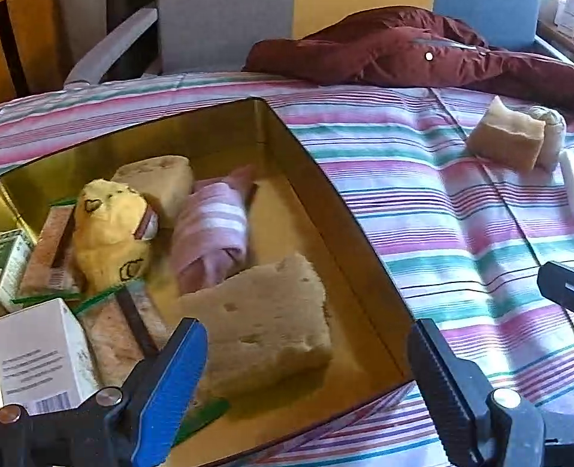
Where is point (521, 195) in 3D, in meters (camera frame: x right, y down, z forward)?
(0.237, -0.038, 0.318)

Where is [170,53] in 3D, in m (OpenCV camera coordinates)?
(-0.333, -0.501, 0.910)

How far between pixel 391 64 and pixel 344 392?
0.383m

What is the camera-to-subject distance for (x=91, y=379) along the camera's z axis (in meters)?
0.171

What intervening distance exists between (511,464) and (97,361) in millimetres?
212

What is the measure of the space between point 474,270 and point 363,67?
0.937ft

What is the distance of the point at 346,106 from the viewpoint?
0.410m

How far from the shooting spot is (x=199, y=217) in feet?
0.777

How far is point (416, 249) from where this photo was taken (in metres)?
0.271

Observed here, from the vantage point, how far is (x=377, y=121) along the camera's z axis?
1.277ft

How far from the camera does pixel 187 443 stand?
0.181m

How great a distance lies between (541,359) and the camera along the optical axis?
203mm

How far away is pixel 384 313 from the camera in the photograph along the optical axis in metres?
0.204

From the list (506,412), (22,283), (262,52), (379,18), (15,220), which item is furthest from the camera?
(379,18)

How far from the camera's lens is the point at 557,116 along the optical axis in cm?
30.8

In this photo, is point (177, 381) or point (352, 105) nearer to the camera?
point (177, 381)

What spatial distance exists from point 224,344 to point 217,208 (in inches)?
3.83

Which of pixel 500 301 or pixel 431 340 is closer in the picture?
pixel 431 340

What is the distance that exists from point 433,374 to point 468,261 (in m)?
0.207

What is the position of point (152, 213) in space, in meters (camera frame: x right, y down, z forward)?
(-0.095, -0.014, 0.248)

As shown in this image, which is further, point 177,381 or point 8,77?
point 8,77

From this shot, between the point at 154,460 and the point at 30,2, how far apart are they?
4.420 feet

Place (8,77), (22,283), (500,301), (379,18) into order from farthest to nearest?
(8,77)
(379,18)
(500,301)
(22,283)
